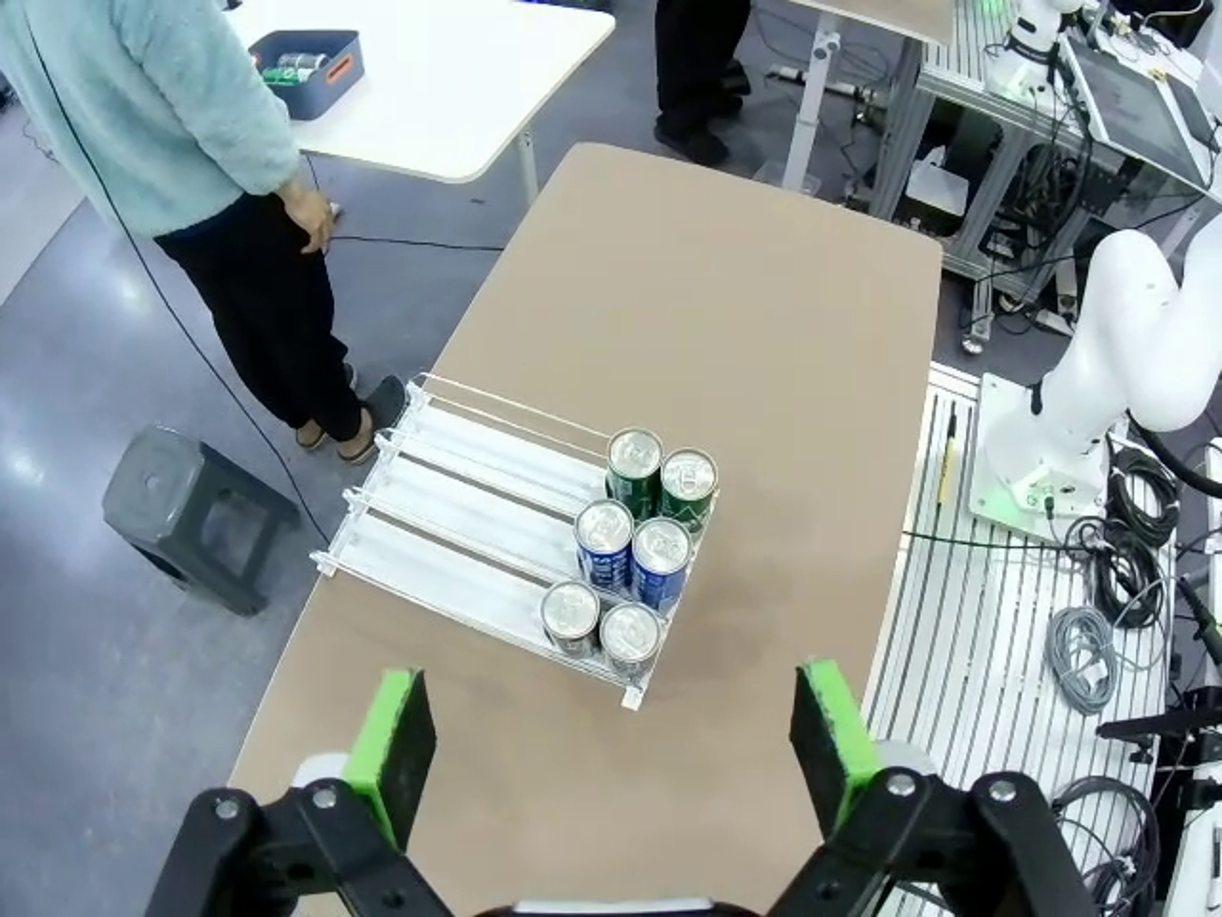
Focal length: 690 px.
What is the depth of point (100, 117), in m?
0.651
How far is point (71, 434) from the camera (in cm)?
185.1
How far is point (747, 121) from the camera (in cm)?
242.2
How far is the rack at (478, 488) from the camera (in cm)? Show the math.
True size ≈ 25.9 cm
Edge pixels: (476, 628), (568, 420)
Apparent size = √((568 − 476)² + (628 − 420)²) = 227 px
Distance = focal length × true size ÷ apparent size = 690 × 25.9 ÷ 227 = 78.7 cm
